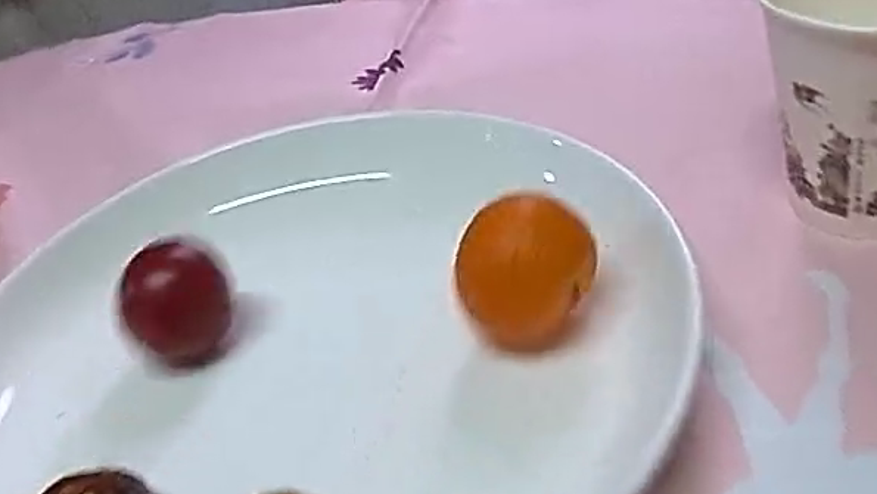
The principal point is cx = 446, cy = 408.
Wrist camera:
Prompt: Taking the camera as the origin, where is the paper cup? Express it as x, y, z in inches along x forward, y left, z up.
Response: (9.7, -5.1, 3.4)

Prompt: What is the camera-relative position of the red plum, in inches, with the axes x forward, y left, z up?
Response: (11.3, 3.4, 1.0)

